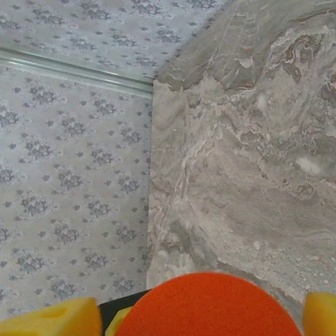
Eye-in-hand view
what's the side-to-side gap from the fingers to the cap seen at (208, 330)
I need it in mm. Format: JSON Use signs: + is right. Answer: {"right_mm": 2}
